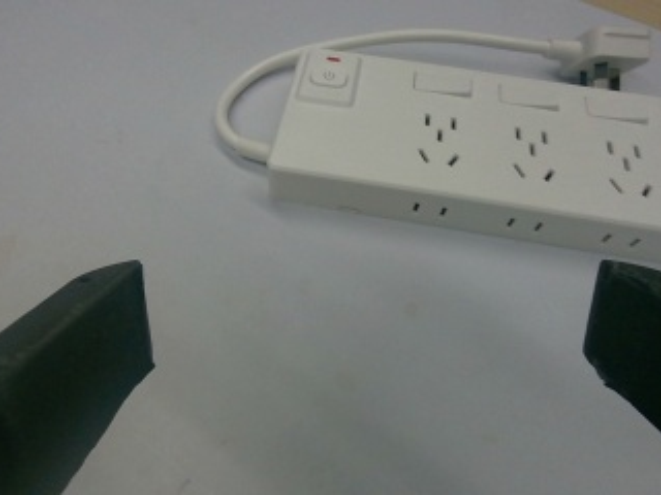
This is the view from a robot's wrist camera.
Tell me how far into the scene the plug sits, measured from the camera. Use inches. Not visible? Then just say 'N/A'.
9
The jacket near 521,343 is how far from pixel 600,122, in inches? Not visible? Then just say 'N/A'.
N/A
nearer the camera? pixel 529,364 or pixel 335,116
pixel 529,364
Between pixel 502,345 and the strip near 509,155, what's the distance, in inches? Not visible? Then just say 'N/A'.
3
